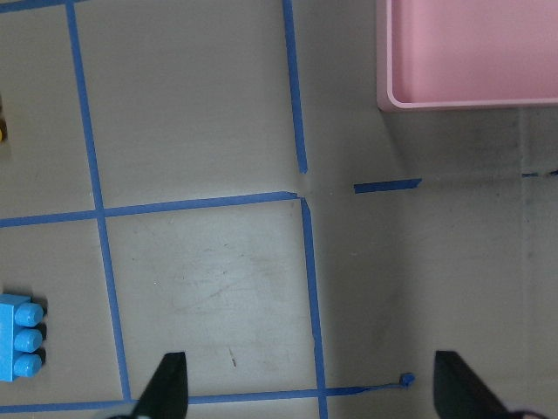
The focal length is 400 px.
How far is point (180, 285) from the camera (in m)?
0.48
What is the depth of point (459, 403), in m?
0.12
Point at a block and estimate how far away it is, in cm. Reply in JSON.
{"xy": [22, 314], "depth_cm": 46.6}
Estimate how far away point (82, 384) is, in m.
0.50
